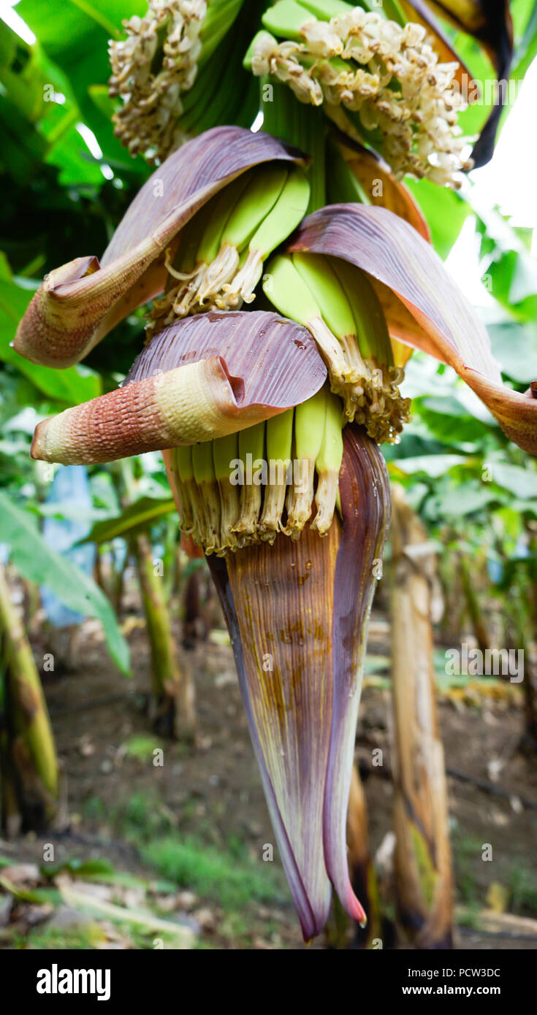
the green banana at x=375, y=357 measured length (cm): 11
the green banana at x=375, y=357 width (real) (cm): 2
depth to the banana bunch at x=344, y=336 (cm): 47
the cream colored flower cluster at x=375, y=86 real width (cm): 8
